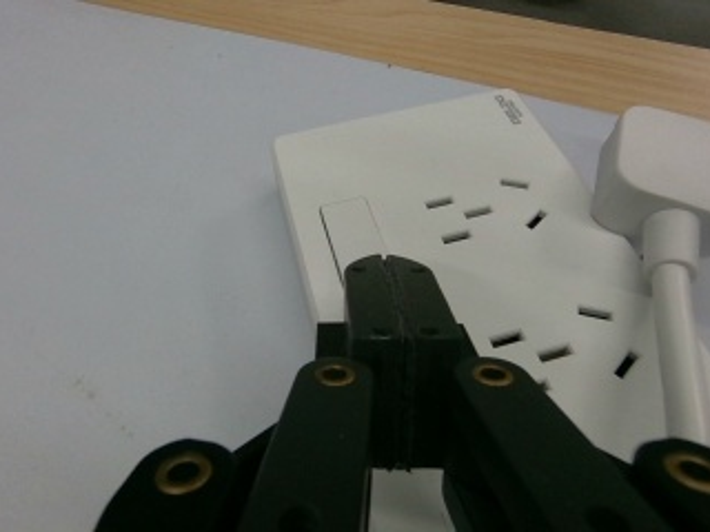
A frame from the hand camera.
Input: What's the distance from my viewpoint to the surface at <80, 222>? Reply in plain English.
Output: Estimated at 0.170 m.
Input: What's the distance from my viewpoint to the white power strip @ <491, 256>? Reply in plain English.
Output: Estimated at 0.127 m.
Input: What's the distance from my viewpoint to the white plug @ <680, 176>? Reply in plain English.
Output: Estimated at 0.123 m.
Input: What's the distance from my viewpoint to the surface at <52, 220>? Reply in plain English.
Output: Estimated at 0.171 m.
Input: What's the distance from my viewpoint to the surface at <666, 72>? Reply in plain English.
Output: Estimated at 0.242 m.
